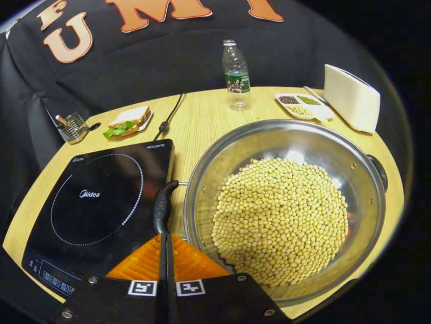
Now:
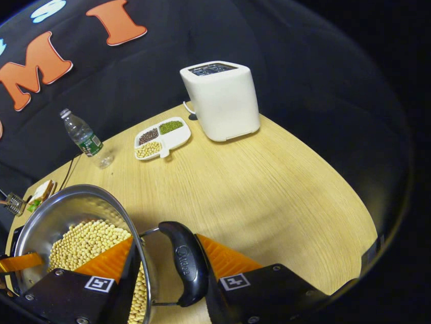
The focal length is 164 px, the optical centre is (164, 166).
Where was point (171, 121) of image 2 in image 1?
[306, 97]
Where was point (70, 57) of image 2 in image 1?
[210, 6]
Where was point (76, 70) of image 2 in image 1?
[212, 19]
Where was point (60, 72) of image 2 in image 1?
[195, 14]
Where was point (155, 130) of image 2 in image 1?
[293, 98]
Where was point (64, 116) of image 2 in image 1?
[226, 44]
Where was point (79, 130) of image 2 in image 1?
[239, 63]
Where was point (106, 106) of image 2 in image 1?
hidden
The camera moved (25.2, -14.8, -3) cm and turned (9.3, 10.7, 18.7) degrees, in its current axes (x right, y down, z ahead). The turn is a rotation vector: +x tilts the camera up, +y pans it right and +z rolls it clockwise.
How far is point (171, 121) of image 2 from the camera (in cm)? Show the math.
In image 1: (306, 97)
Lens distortion: too large to triangulate
Estimated depth ~ 45.7 cm
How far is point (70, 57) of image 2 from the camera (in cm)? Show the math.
In image 1: (210, 6)
Lens distortion: too large to triangulate
Estimated depth ~ 41.7 cm
